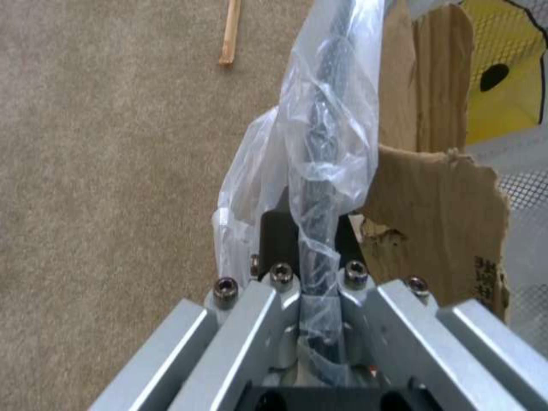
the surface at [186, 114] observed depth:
42.0 cm
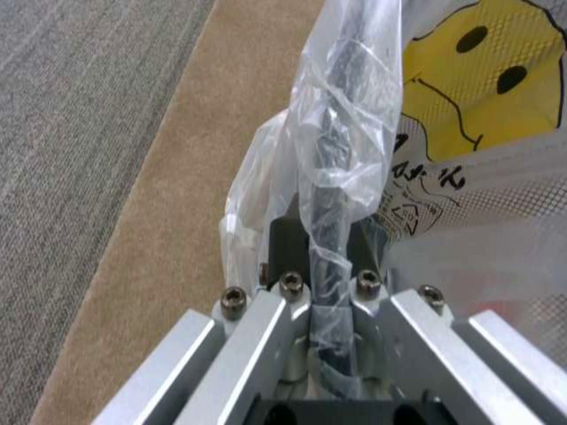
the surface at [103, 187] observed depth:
43.8 cm
